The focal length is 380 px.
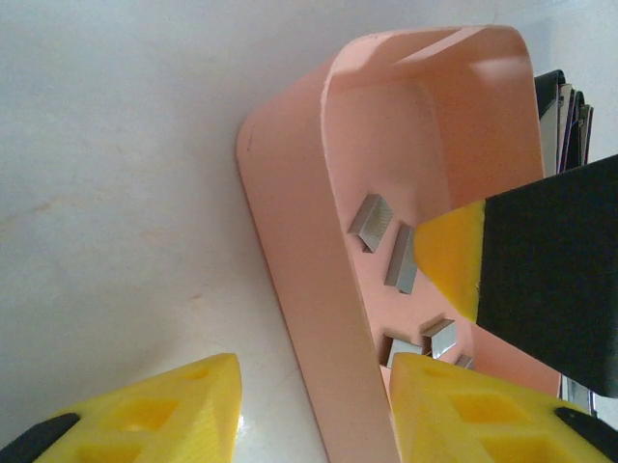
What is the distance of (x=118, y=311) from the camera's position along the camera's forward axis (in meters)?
0.090

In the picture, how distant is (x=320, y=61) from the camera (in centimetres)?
13.1

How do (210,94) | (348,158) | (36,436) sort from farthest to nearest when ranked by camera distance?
1. (348,158)
2. (210,94)
3. (36,436)

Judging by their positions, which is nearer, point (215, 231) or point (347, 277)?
point (347, 277)

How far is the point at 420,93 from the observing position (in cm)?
17.1

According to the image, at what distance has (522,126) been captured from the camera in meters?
0.161

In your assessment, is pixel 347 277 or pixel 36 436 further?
pixel 347 277

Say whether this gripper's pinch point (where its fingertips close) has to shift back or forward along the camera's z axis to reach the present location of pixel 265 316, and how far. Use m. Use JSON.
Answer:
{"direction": "forward", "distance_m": 0.025}

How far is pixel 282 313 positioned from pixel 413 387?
0.056 metres

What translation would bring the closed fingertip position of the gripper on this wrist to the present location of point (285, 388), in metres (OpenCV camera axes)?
(-0.010, 0.017, 0.031)

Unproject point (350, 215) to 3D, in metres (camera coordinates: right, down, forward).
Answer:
(0.015, -0.006, 0.141)

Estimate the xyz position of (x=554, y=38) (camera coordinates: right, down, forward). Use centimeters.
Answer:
(20.4, -16.0, 31.2)

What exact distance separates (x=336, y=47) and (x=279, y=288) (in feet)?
0.292

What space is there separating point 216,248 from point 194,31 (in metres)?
0.059

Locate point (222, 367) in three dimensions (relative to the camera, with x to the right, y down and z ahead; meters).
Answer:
(-0.019, 0.029, 0.081)

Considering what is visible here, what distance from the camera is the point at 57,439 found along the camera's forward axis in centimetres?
5.8

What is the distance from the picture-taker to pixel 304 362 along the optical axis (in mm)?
118

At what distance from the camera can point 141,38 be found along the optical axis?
0.091 metres

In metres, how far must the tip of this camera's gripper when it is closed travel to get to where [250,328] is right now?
0.030

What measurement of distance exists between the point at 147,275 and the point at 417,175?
0.405 ft

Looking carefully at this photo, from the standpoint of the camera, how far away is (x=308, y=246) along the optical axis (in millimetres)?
89

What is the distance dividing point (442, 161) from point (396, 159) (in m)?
0.038

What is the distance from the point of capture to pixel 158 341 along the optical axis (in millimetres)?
96

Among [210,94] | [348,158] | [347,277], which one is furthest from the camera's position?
[348,158]

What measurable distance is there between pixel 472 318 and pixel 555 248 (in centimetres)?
2.9

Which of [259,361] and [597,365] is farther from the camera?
[259,361]

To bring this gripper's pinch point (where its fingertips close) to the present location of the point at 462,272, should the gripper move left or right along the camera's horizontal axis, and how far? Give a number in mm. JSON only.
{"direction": "right", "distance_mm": 42}
